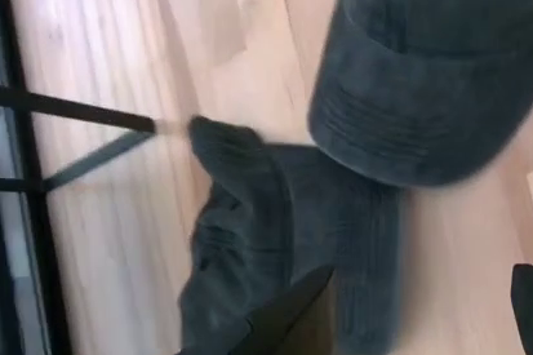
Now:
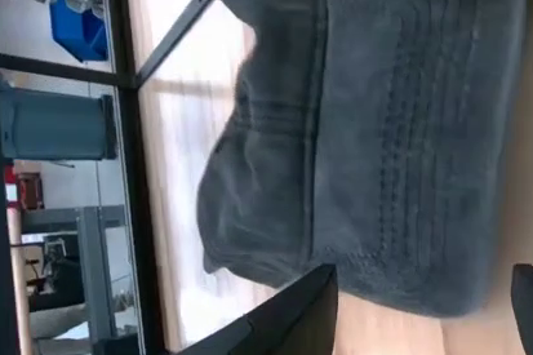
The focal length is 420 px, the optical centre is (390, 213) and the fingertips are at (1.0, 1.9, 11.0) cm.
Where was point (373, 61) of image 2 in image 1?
[324, 225]
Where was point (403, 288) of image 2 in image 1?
[349, 346]
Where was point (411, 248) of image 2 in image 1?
[354, 327]
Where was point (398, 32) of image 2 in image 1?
[337, 211]
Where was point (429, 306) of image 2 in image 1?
[363, 354]
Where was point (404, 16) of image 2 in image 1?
[340, 201]
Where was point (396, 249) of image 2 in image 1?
[345, 329]
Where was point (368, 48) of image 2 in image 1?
[320, 217]
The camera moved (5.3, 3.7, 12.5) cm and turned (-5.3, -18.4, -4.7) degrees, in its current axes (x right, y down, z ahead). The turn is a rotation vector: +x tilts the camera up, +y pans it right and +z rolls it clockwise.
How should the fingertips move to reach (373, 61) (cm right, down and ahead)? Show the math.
In image 1: (324, 225)
Lens distortion: small
With the camera's turn undone = (324, 225) rotated by (5.3, 18.4, 4.7) degrees = (461, 186)
Parallax in y = 186 − 61 = 125 px
Pixels from centre = 186 − 213 = -27 px
Depth = (focal length × move down − pixels from centre × move ahead) / parallax = (420 × 3.7 − (-27) × 12.5) / 125 = (1554 − (-337.5)) / 125 = 1891.5 / 125 = 15.1 cm
Right of the camera = (x − centre x) × depth / focal length = (373 − 390) × 15.1 / 420 = -0.6 cm
Down from the camera = (y − centre y) × depth / focal length = (61 − 213) × 15.1 / 420 = -5.5 cm
Offset = (right, down, depth) − fingertips = (-0.6, -5.5, 15.1) − (1.0, 1.9, 11.0) = (-1.6, -7.4, 4.1) cm
If I closed now, would that point be between the fingertips? no
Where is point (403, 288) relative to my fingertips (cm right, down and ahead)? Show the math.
In image 1: (349, 346)
Lens distortion: small
With the camera's turn undone = (349, 346) rotated by (5.3, 18.4, 4.7) degrees = (476, 308)
Parallax in x = 476 − 403 = 73 px
Pixels from centre = 476 − 390 = 86 px
Depth = (focal length × move right − pixels from centre × move ahead) / parallax = (420 × 5.3 − 86 × 12.5) / 73 = (2226 − 1075) / 73 = 1151 / 73 = 15.8 cm
Right of the camera = (x − centre x) × depth / focal length = (403 − 390) × 15.8 / 420 = 0.5 cm
Down from the camera = (y − centre y) × depth / focal length = (288 − 213) × 15.8 / 420 = 2.8 cm
Offset = (right, down, depth) − fingertips = (0.5, 2.8, 15.8) − (1.0, 1.9, 11.0) = (-0.5, 0.9, 4.8) cm
If I closed now, would that point be between the fingertips? no
